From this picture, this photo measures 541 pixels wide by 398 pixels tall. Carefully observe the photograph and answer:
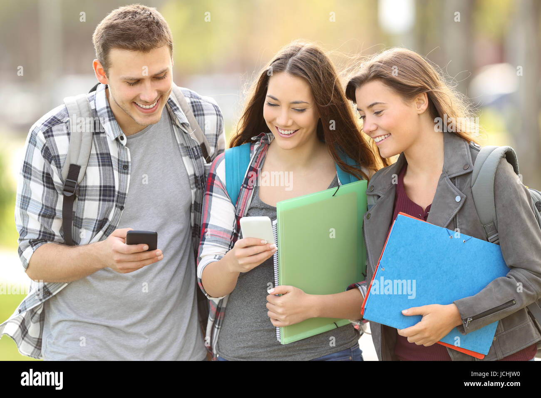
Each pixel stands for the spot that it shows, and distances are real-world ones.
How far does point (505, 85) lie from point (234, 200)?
75.6 feet

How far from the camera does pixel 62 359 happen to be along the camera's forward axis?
2.58 metres

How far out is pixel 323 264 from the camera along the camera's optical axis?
2.57 meters

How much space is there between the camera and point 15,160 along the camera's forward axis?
317 inches

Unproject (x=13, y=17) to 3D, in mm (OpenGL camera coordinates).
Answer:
(-11369, 8050, -23641)

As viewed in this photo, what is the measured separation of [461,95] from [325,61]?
0.74 meters

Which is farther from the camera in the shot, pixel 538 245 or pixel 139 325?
pixel 139 325

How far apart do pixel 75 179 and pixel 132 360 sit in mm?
926

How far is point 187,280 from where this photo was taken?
9.16 feet

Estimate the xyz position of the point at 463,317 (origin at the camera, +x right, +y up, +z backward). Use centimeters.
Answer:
(79, -48, -218)

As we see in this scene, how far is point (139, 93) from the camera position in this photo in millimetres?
2629

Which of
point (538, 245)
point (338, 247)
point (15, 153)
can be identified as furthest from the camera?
point (15, 153)

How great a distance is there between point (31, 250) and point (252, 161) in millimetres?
1144

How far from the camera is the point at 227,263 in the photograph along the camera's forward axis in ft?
7.77

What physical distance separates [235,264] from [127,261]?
481mm

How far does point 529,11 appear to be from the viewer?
36.9 feet

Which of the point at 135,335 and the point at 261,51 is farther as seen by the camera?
the point at 261,51

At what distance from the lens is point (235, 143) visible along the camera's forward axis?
2.84 metres

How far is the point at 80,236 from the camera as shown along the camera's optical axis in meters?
2.64

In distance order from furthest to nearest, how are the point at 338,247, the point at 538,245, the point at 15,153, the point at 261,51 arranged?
the point at 15,153, the point at 261,51, the point at 338,247, the point at 538,245

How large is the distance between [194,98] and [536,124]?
34.3ft

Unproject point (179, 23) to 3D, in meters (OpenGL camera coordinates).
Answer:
(-3.36, 6.49, -19.70)
